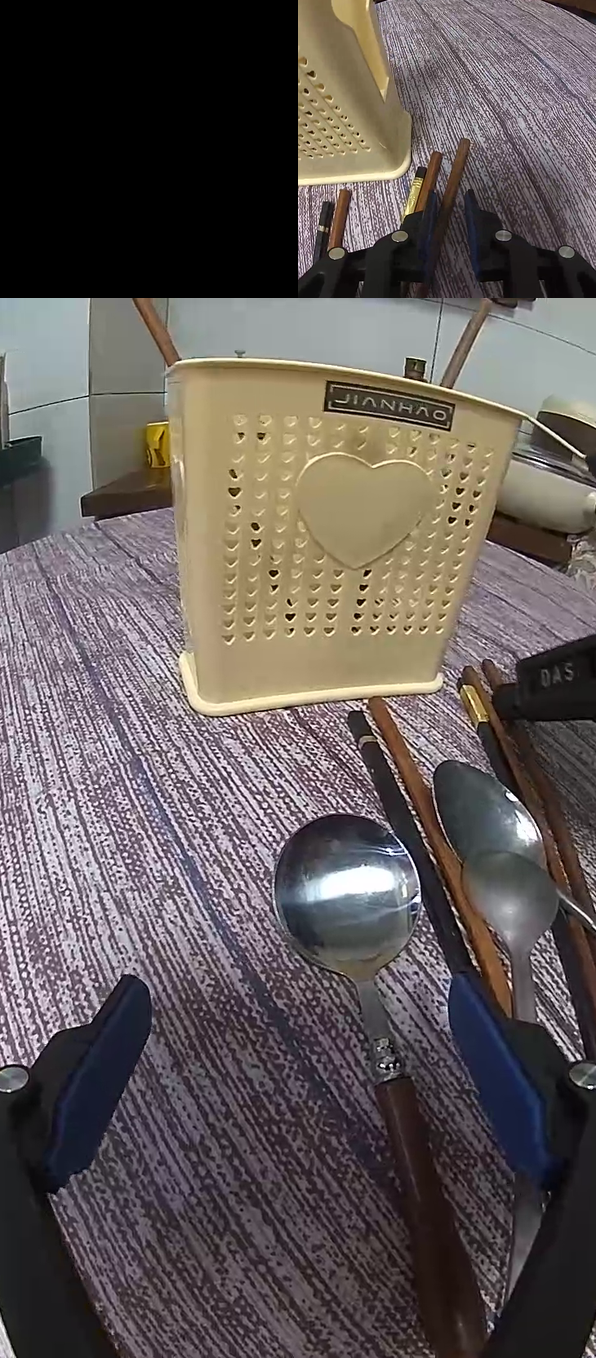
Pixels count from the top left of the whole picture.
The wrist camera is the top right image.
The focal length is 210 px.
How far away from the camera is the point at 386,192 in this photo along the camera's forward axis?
5.40 inches

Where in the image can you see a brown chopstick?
(450, 195)

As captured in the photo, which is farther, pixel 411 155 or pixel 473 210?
pixel 411 155

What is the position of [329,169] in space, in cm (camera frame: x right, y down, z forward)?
(-8.5, 1.6, 13.2)

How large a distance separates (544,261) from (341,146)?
0.11 metres

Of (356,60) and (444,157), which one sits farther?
(444,157)

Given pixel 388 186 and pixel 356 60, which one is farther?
pixel 388 186

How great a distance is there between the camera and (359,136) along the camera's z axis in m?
0.10

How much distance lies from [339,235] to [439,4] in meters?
0.39

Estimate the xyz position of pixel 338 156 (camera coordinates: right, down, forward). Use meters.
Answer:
(-0.068, 0.005, 0.117)

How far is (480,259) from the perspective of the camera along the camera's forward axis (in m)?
0.07

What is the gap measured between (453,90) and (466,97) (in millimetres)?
14

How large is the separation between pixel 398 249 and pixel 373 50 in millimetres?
102

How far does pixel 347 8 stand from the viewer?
3.33 inches

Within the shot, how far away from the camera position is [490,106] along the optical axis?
0.548ft

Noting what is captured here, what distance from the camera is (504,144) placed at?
0.15 meters

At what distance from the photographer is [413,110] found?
0.17 metres

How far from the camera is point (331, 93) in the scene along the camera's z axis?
0.241ft
